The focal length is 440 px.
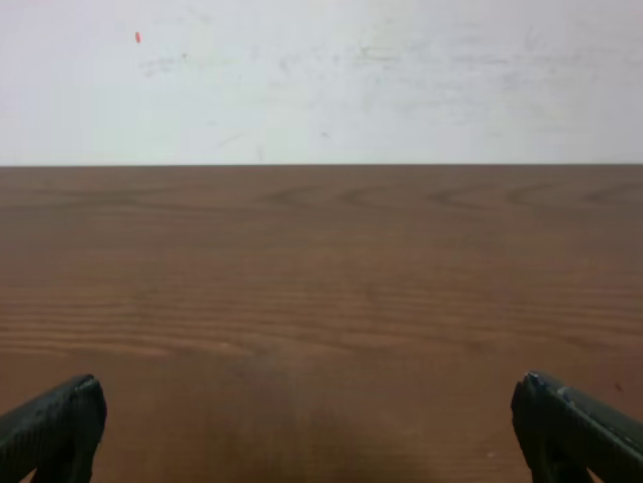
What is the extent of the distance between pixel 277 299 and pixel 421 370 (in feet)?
0.438

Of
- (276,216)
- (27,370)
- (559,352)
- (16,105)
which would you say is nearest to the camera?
(27,370)

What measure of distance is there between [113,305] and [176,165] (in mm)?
297

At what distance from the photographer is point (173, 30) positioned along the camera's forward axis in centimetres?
52.0

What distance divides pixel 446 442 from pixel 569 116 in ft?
1.695

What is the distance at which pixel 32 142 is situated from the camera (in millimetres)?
586

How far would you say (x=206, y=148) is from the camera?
602mm

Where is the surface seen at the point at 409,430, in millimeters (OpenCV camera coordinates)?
(55, 119, 274)

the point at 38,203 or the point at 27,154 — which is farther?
the point at 27,154

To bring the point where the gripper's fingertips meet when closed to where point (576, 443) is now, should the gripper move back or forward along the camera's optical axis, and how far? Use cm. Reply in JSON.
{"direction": "back", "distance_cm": 1.9}

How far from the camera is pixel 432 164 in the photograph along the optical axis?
629 millimetres

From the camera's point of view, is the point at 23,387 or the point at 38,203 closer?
the point at 23,387

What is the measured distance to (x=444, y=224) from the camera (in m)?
0.490

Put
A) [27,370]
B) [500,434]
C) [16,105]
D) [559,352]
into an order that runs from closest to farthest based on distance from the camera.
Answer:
[500,434], [27,370], [559,352], [16,105]

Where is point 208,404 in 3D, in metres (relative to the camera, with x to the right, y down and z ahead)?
(-0.075, 0.108, 0.287)

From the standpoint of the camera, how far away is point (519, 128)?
60.6 centimetres

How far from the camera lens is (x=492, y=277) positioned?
0.410 meters

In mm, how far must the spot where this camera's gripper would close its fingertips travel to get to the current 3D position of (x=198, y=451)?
200

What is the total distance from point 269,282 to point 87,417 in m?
0.311

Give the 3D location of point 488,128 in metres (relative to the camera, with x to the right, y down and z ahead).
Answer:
(0.230, -0.156, 0.604)

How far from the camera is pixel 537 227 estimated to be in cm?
48.7

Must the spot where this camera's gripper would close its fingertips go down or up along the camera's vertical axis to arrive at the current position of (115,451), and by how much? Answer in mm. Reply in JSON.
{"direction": "down", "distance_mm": 92}

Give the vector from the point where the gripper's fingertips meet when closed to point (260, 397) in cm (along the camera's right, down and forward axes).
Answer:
(-3.8, 7.1, 19.7)

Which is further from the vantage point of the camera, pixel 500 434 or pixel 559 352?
pixel 559 352

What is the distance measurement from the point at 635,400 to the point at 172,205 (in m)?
0.473

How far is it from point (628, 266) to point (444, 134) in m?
0.280

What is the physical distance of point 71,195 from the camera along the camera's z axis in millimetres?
534
